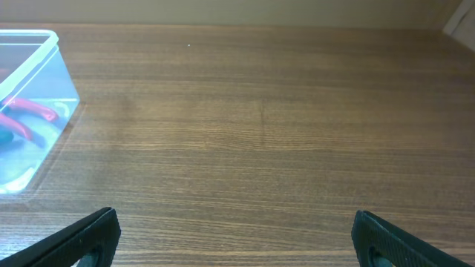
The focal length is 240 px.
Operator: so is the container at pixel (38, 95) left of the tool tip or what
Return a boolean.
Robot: true
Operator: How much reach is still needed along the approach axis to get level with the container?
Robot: Looks like 202 mm.
